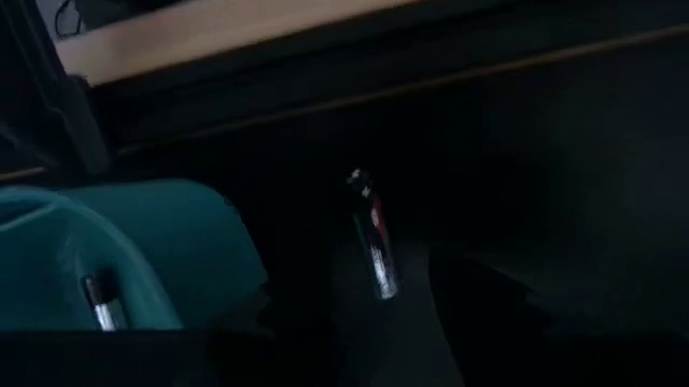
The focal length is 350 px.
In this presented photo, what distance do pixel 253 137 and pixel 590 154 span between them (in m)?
0.110

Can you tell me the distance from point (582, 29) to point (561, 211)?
0.177 ft

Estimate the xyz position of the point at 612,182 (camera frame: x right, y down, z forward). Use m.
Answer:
(0.083, -0.004, 0.108)

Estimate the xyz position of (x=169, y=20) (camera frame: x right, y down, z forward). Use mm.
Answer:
(-60, -59, 116)

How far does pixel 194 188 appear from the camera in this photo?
0.122 m

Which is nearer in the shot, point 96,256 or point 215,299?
point 215,299

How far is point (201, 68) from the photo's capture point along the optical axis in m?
0.103

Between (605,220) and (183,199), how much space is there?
136mm

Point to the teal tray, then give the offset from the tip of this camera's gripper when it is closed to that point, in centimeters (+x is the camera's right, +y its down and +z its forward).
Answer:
(162, 247), offset (-6.1, -0.5, -1.4)

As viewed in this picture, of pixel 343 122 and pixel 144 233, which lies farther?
pixel 343 122

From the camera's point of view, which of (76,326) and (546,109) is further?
(76,326)

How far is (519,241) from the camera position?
11.7 cm

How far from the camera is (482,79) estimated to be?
107 mm

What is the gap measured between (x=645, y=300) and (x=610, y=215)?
0.032 meters

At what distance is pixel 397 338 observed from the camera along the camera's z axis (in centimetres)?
13.2

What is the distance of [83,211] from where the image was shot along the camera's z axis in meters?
0.092

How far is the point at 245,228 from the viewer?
0.132 metres

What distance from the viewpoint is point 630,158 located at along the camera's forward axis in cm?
10.6
